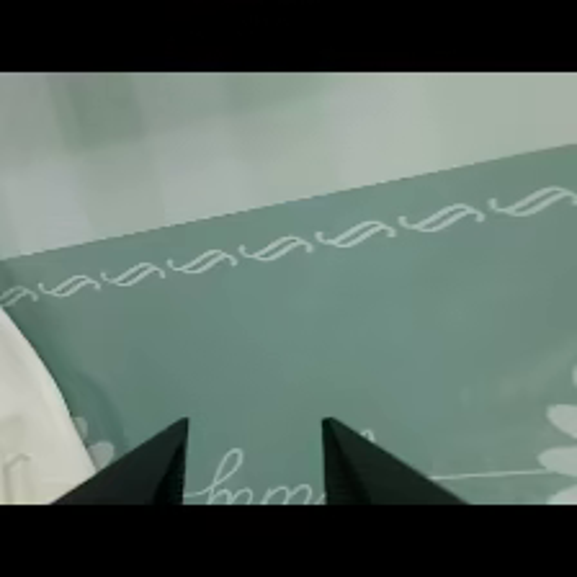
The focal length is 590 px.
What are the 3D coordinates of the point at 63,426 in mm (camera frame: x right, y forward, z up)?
(-98, 308, -55)

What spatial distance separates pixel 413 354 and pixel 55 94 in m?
0.20

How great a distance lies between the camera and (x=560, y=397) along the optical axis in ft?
0.82

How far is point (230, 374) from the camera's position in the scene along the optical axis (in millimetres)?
288

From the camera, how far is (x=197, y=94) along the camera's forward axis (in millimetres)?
261

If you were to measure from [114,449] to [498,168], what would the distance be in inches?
9.00

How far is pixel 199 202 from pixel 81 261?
0.07 meters

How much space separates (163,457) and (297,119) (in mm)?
161

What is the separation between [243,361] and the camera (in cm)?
28.4

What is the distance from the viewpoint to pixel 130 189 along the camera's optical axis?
0.914ft

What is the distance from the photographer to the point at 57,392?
1.015 feet

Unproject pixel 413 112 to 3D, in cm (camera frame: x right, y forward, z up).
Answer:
(6.7, 24.2, 8.5)

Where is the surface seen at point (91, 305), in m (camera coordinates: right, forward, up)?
(-0.080, 0.296, 0.008)

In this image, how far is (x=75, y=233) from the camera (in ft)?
0.95

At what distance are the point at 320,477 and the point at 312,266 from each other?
0.346 ft

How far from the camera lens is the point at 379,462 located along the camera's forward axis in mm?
156

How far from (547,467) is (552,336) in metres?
0.06

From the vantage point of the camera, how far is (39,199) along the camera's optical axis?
291 millimetres
